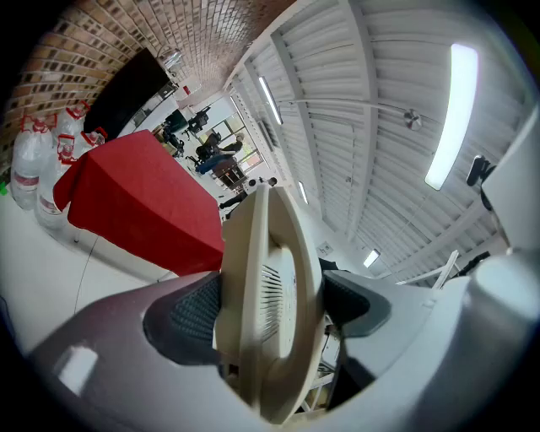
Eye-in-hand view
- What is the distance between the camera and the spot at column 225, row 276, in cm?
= 7.8
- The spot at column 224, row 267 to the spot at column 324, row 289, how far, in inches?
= 2.7
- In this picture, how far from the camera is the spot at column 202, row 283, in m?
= 0.061
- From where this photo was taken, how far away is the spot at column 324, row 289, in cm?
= 7.1
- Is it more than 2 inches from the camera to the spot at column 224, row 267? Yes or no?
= Yes
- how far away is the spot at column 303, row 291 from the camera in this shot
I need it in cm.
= 6.4
